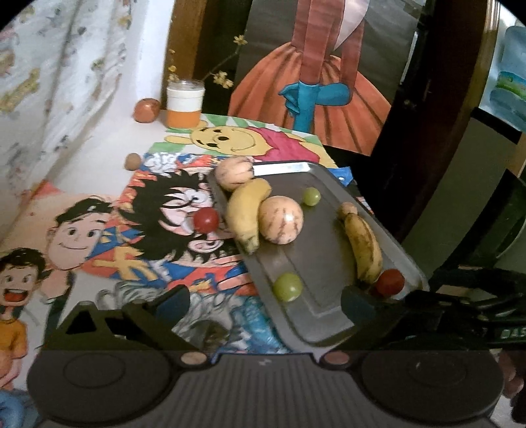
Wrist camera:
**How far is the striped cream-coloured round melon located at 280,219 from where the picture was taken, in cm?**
25.1

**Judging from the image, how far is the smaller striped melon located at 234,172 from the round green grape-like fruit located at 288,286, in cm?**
16.5

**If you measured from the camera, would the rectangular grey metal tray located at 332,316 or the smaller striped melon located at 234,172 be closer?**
rectangular grey metal tray

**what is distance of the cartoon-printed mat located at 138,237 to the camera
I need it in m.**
0.234

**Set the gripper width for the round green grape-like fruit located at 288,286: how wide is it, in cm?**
2.8

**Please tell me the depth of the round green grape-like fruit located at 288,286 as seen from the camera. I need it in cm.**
21.2

